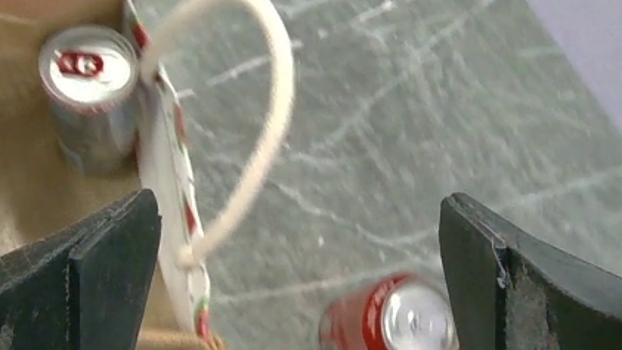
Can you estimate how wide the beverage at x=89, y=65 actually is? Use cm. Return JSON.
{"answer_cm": 5}

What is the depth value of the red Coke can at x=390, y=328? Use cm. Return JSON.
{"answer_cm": 35}

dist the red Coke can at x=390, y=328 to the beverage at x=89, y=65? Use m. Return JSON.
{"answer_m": 0.23}

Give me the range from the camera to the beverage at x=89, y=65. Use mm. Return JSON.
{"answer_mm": 325}

